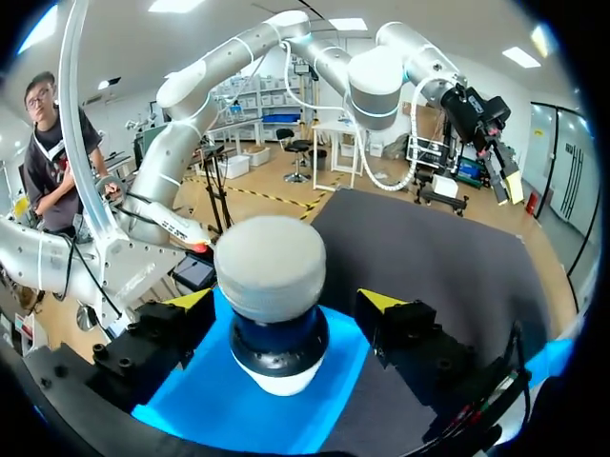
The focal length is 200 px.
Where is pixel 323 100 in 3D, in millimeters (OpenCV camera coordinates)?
(618, -2571, 3635)

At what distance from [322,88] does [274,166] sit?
221.6cm

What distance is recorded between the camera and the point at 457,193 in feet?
7.36

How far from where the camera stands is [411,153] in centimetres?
300.3

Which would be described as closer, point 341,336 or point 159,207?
point 341,336

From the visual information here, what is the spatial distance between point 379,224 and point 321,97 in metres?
4.16

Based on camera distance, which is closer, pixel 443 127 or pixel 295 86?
pixel 443 127

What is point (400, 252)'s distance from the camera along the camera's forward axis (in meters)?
0.34

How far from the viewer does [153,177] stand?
36.4cm

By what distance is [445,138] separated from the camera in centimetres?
172.4

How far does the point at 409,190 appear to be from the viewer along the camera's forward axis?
2.31m

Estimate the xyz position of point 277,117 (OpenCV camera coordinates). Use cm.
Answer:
(-34.1, -222.4, 383.4)

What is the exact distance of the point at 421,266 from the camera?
311 millimetres

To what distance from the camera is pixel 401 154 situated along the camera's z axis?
133.21 inches

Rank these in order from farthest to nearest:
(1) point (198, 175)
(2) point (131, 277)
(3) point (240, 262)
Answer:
(1) point (198, 175)
(2) point (131, 277)
(3) point (240, 262)

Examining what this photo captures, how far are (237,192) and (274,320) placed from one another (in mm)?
2323

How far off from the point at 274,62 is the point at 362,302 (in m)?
4.95

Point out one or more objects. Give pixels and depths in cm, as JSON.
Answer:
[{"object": "bottle", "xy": [272, 305], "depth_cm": 6.5}]
